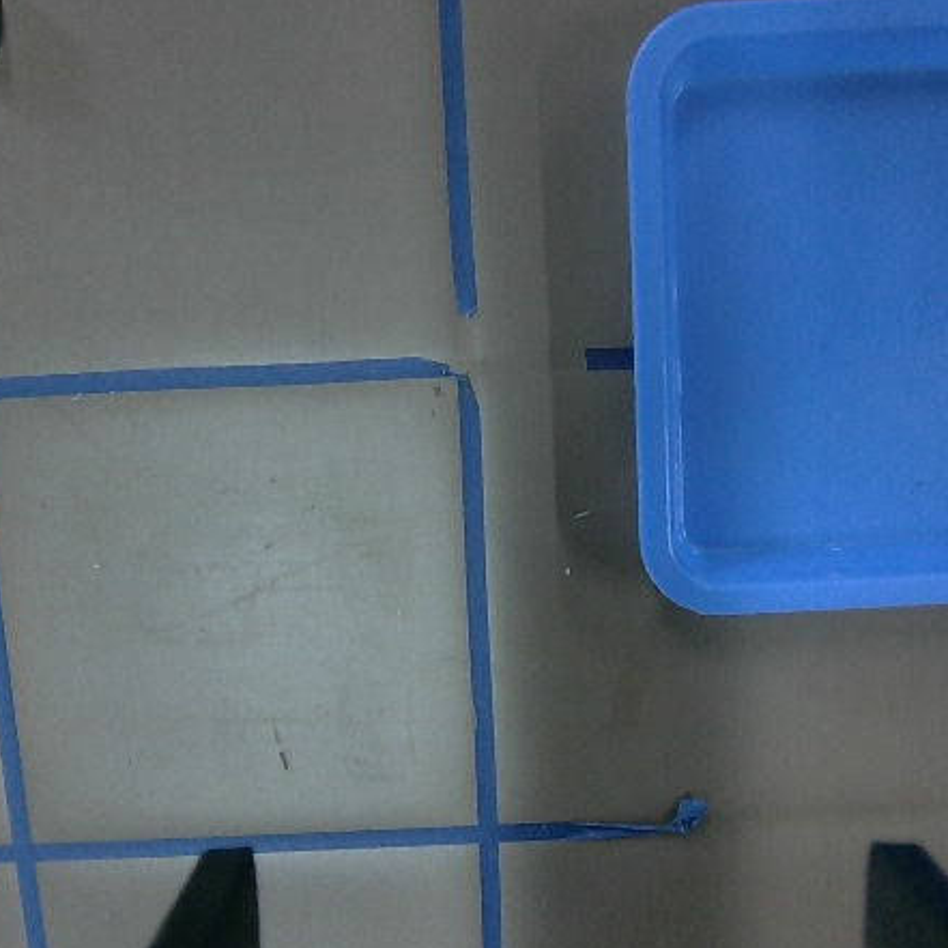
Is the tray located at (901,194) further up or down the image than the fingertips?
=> The tray located at (901,194) is further up in the image.
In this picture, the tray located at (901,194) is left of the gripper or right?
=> Right, that's it.
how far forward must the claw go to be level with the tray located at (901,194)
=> Approximately 31.8 cm.
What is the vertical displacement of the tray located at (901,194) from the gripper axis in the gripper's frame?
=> 16.2 cm up.
